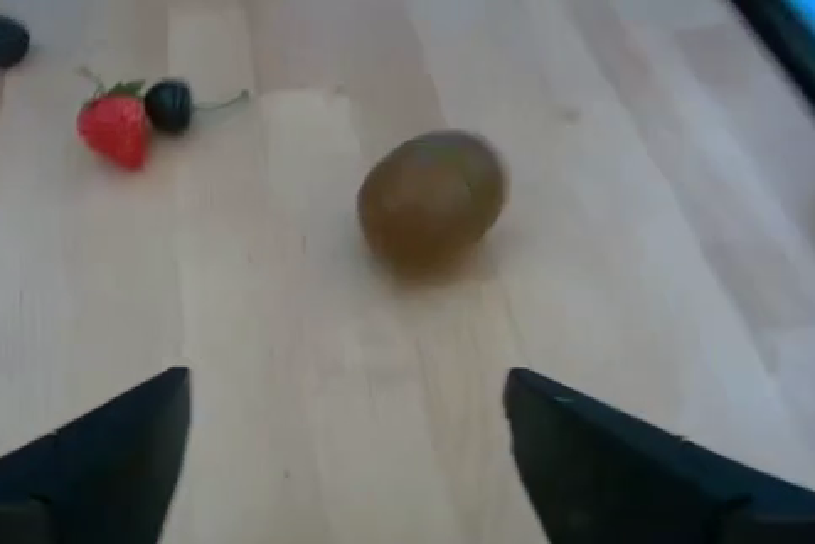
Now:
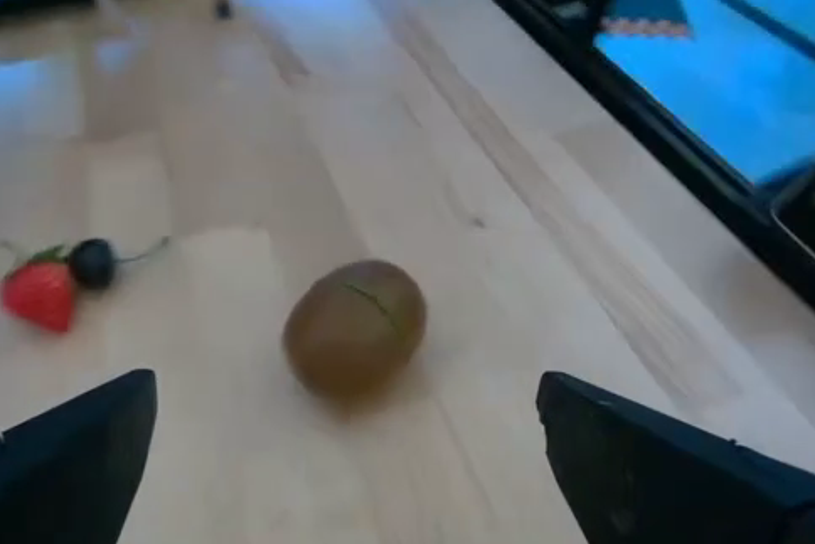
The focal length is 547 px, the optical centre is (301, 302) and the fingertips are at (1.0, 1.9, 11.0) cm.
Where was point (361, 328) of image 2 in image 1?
[442, 195]
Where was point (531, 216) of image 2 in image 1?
[627, 116]
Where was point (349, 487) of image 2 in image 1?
[401, 351]
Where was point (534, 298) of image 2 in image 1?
[615, 199]
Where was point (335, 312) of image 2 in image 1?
[416, 178]
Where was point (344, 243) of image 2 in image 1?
[427, 118]
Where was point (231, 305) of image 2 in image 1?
[306, 166]
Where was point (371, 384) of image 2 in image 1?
[439, 257]
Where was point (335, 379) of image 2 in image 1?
[407, 244]
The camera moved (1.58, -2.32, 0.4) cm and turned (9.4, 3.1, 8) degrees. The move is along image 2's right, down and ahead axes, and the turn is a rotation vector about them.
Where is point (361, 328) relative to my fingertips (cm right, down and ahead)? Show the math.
In image 1: (442, 195)
Lens distortion: small
Corrected for the turn = (442, 195) rotated by (-9.4, -3.1, -8) degrees = (399, 271)
Shift in y = 271 − 328 = -57 px
Pixels from centre = 271 − 302 = -31 px
Depth = (focal length × move down − pixels from centre × move ahead) / shift = (547 × (-2.32) − (-31) × 0.4) / (-57) = (-1269.04 − (-12.4)) / (-57) = -1256.64 / (-57) = 22.0 cm
Right of the camera = (x − centre x) × depth / focal length = (361 − 301) × 22.0 / 547 = 2.4 cm
Down from the camera = (y − centre y) × depth / focal length = (328 − 302) × 22.0 / 547 = 1.0 cm
From the fingertips = (right, down, depth) − fingertips = (2.4, 1.0, 22.0) − (1.0, 1.9, 11.0) = (1.4, -0.9, 11.0) cm
Between the fingers? no
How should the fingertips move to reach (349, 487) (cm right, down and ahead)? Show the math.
In image 1: (401, 351)
Lens distortion: small
Corrected for the turn = (401, 351) rotated by (-9.4, -3.1, -8) degrees = (385, 430)
Shift in y = 430 − 487 = -57 px
Pixels from centre = 430 − 302 = 128 px
Depth = (focal length × move down − pixels from centre × move ahead) / shift = (547 × (-2.32) − 128 × 0.4) / (-57) = (-1269.04 − 51.2) / (-57) = -1320.24 / (-57) = 23.2 cm
Right of the camera = (x − centre x) × depth / focal length = (349 − 301) × 23.2 / 547 = 2.0 cm
Down from the camera = (y − centre y) × depth / focal length = (487 − 302) × 23.2 / 547 = 7.8 cm
From the fingertips = (right, down, depth) − fingertips = (2.0, 7.8, 23.2) − (1.0, 1.9, 11.0) = (1.0, 5.9, 12.2) cm
Between the fingers? no
